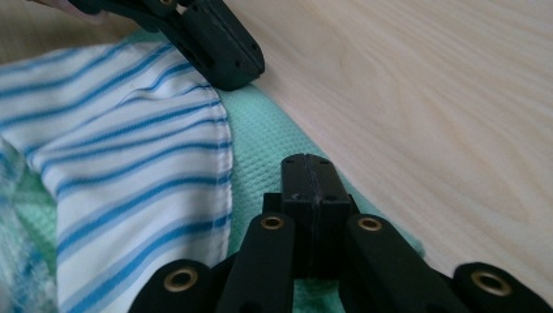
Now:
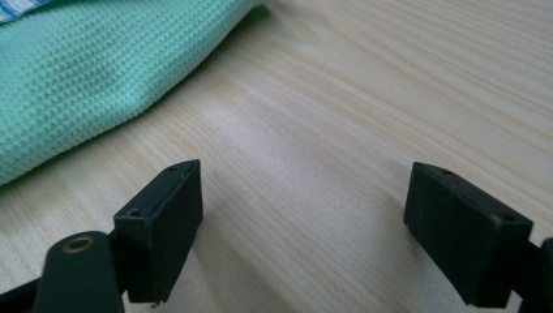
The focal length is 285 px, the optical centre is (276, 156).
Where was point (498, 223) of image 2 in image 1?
on the gripper
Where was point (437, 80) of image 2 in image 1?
out of view
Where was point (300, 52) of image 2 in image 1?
[498, 229]
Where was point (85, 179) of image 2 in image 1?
out of view
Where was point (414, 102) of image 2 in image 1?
out of view
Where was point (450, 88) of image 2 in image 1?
out of view
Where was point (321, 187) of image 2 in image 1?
out of view
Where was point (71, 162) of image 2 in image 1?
out of view
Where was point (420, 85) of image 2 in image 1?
out of view
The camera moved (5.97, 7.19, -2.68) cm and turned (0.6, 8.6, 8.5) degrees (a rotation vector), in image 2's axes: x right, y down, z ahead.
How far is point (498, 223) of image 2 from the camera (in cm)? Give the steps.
In image 1: it moves with the camera, so can't triangulate
Depth by eye ≈ 5.4 cm
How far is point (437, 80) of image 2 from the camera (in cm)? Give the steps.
In image 1: out of view, so can't triangulate
Depth by eye ≈ 13.8 cm
